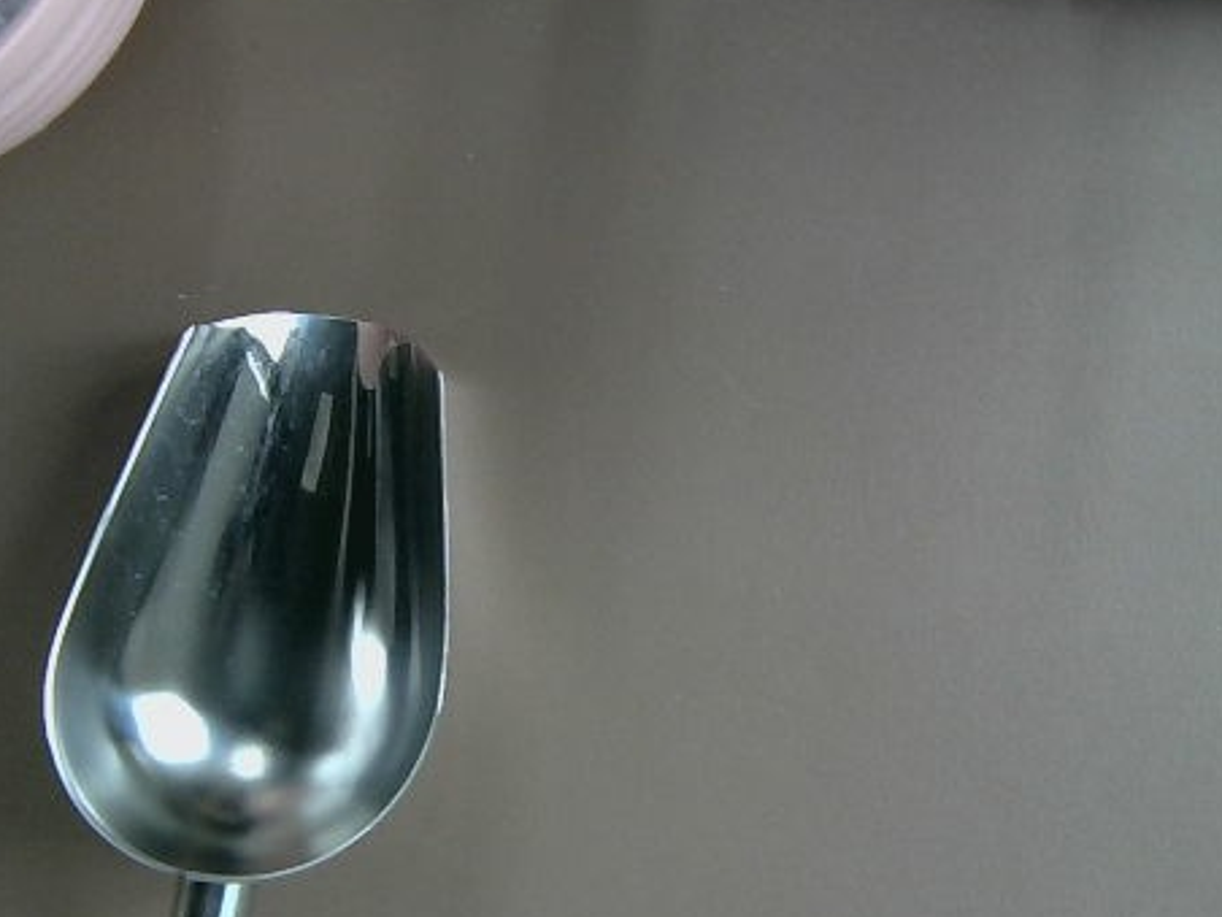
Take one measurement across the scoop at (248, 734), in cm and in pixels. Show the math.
Real size ≈ 9.3 cm
Endpoints: (50, 656), (399, 795)
Apparent size = √((399 − 50)² + (795 − 656)²) = 376 px
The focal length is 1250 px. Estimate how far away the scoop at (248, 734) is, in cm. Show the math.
Depth = focal length × real size ÷ apparent size = 1250 × 9.3 ÷ 376 = 30.9 cm
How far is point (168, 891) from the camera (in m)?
0.347
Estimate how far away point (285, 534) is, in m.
0.330
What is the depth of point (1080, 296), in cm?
34.6
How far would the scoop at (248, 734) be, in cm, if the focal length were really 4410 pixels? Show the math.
Depth = focal length × real size ÷ apparent size = 4410 × 9.3 ÷ 376 = 109.1 cm
